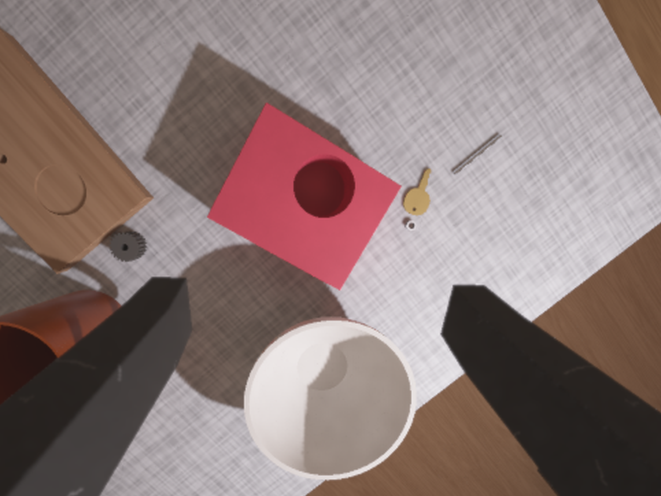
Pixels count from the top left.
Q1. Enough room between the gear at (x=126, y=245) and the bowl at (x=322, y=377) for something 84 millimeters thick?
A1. Yes

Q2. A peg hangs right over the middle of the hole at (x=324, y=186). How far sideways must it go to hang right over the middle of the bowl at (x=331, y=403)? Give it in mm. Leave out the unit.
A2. 182

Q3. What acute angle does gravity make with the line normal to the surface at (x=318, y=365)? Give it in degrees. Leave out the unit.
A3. 0

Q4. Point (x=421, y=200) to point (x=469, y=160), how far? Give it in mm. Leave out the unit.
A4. 59

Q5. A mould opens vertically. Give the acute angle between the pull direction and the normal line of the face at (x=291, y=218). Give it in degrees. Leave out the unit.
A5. 0

